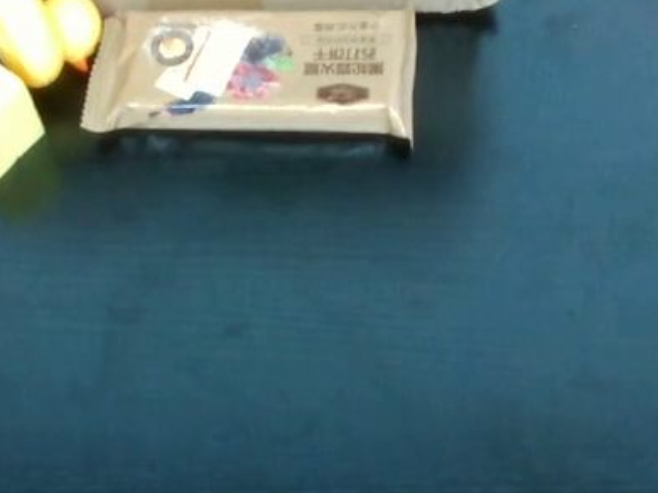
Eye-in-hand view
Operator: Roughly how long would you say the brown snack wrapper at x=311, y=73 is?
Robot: approx. 13.3 cm
